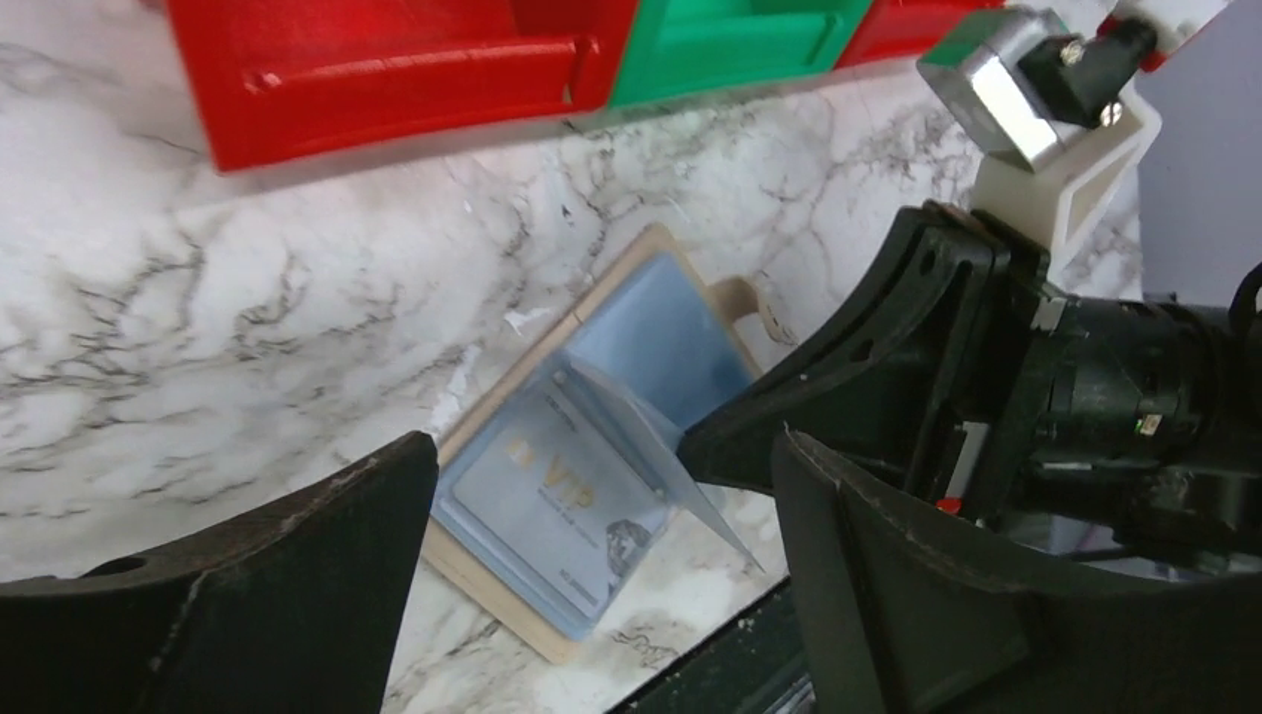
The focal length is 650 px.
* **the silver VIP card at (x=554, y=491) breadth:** 0.057 m
